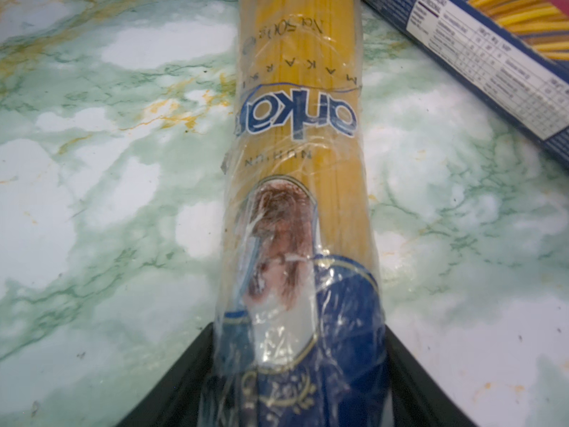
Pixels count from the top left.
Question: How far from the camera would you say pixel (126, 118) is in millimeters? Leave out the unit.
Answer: 136

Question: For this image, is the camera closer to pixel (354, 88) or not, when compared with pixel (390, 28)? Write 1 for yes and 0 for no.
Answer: 1

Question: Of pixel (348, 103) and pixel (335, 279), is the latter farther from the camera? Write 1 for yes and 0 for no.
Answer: 0

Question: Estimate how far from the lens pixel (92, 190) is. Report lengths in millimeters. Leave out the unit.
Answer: 124

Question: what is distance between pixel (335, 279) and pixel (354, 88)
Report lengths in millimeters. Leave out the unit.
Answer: 84

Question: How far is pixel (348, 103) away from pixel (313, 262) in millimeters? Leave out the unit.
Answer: 68

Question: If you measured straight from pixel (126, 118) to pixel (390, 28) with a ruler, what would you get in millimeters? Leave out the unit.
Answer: 175

